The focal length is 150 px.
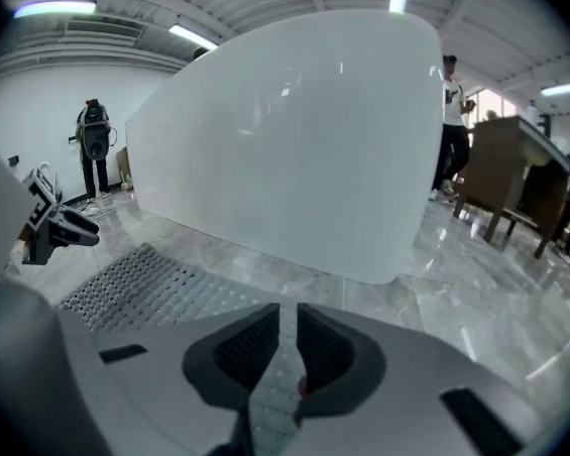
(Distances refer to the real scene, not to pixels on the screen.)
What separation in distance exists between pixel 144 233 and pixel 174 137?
396 mm

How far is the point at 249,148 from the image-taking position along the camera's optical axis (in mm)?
309

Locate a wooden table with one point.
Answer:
(514, 179)

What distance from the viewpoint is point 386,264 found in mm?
285

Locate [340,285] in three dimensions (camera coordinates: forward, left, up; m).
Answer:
(0.313, -0.121, -0.125)

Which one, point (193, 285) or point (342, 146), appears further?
point (193, 285)

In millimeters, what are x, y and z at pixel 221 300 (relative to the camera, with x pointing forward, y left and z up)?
(270, 124, -141)

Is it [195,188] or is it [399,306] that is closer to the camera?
[399,306]

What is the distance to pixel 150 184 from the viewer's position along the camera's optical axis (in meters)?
0.589

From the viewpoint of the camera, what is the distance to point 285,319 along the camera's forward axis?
24.1cm

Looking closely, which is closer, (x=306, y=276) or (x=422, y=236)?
(x=306, y=276)

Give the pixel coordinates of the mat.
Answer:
(145, 285)

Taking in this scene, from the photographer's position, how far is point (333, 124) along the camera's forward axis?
0.225 meters

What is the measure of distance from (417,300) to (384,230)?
0.592ft

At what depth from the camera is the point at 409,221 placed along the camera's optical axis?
238 millimetres

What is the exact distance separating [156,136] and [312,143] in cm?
61.6

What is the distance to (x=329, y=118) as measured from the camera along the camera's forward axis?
223mm

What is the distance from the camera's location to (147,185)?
23.98 inches

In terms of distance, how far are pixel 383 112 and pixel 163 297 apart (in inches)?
21.09
